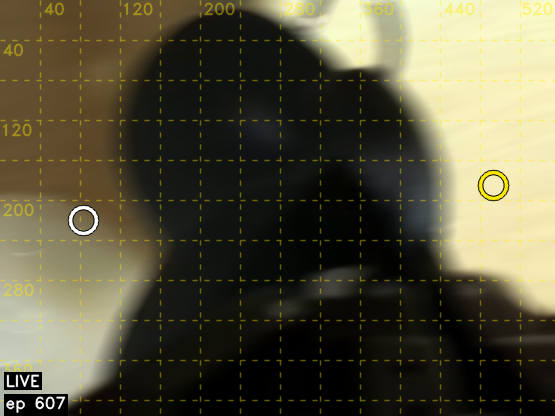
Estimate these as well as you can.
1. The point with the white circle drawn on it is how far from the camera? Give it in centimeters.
Around 53.3 cm
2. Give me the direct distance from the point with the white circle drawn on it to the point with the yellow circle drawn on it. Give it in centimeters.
Around 30.8 cm
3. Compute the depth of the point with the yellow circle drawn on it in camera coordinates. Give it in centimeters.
Around 53.8 cm
